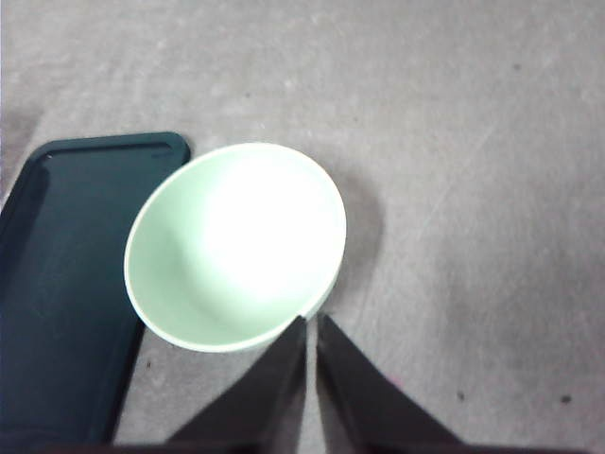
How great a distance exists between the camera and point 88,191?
14.47 inches

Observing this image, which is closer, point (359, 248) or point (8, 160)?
point (359, 248)

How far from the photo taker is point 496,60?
1.149ft

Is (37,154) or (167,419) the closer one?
(167,419)

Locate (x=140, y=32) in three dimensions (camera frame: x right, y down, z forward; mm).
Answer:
(-189, -214, 476)

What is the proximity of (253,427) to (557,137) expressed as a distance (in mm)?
312

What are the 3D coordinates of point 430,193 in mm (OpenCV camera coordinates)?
(85, -23, 303)

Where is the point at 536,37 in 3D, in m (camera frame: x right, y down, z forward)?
(0.185, -0.155, 0.353)

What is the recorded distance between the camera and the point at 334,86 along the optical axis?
374 millimetres

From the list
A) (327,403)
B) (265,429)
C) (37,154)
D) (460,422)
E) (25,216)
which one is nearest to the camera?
(265,429)

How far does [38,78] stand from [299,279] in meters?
0.401

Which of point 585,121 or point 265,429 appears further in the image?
point 585,121

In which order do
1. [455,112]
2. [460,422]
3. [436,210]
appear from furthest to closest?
[455,112], [436,210], [460,422]

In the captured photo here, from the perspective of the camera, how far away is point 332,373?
0.090m

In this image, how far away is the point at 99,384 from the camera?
0.281 meters

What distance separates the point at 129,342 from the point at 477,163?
27.2 cm

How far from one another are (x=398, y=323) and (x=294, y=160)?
12.2cm

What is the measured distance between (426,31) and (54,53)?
1.358 ft

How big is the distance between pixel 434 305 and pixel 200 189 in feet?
0.574

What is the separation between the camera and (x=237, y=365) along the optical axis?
27.3 centimetres

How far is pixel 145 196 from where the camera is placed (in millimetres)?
353

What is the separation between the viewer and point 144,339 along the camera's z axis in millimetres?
296

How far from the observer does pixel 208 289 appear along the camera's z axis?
30.5cm
